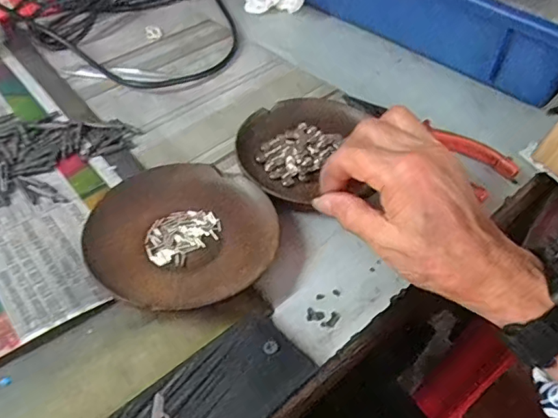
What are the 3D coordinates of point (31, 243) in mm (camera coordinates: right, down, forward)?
(-156, 21, 317)

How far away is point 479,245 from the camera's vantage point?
0.258 meters

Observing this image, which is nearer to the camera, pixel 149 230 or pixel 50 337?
pixel 50 337

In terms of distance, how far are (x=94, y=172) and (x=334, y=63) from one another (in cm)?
25.0

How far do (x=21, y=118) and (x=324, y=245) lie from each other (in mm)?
265

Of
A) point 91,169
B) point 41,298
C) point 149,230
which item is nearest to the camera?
point 41,298

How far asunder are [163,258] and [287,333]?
3.43 inches

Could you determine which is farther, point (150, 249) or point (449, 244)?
point (150, 249)

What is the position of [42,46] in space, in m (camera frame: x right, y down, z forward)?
(-0.226, -0.155, 0.481)

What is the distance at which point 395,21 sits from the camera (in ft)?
1.600

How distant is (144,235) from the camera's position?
0.314 metres

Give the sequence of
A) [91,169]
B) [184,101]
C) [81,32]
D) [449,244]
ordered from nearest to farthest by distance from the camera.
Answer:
[449,244] → [91,169] → [184,101] → [81,32]

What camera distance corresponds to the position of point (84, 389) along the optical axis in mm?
254

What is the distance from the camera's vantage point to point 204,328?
0.280 metres

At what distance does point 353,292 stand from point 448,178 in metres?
0.087

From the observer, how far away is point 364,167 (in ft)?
0.908

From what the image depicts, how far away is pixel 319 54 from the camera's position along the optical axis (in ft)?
1.621

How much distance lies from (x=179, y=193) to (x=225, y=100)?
0.131m

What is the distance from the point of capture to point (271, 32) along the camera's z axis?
518mm

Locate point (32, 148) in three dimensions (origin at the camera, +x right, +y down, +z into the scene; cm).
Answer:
(-18.2, -4.5, 37.2)

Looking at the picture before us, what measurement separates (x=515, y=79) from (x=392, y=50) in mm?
121

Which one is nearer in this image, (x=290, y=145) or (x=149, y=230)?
(x=149, y=230)

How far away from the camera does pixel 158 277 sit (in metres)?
0.290
